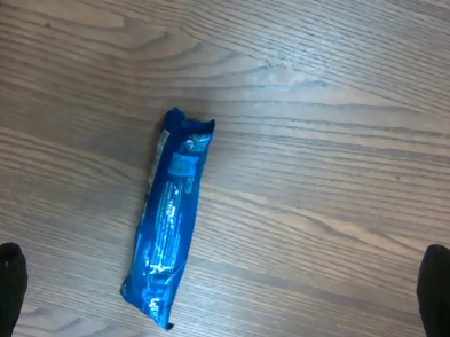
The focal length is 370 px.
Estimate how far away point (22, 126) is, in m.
0.330
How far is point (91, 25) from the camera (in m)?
0.320
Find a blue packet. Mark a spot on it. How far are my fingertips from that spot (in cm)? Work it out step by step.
Where the fingertips would meet: at (212, 265), depth ≈ 9.5 cm
Blue packet: at (170, 218), depth ≈ 30.6 cm
Ahead = object depth - fingertip depth = 30.6 - 9.5 = 21.1 cm
Right of the fingertips ≈ -3.7 cm
Down from the fingertips ≈ 3.6 cm
Straight-line distance = sqrt(ahead^2 + right^2 + down^2) = sqrt(21.1^2 + (-3.7)^2 + 3.6^2) = 21.7 cm
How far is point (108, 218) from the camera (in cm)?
34.6
